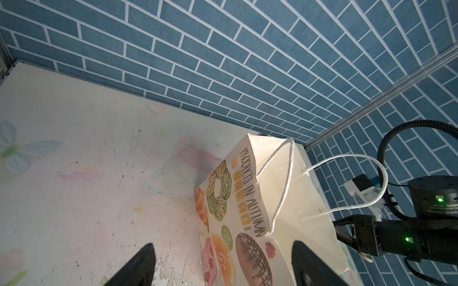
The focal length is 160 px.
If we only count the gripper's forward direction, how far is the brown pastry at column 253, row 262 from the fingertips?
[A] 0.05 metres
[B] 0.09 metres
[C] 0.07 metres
[C]
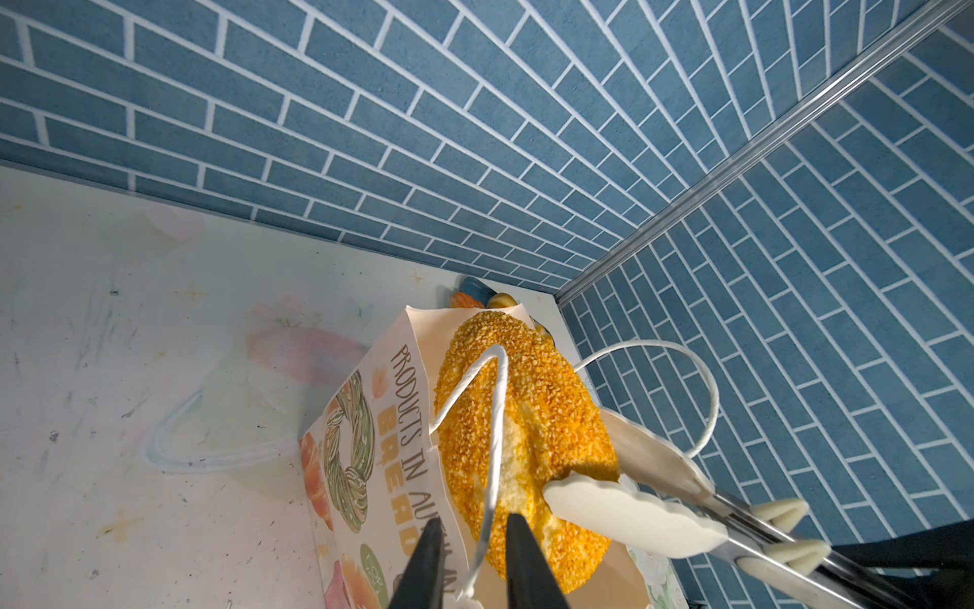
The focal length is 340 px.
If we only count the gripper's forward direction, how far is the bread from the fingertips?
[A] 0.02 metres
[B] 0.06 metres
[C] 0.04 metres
[B]
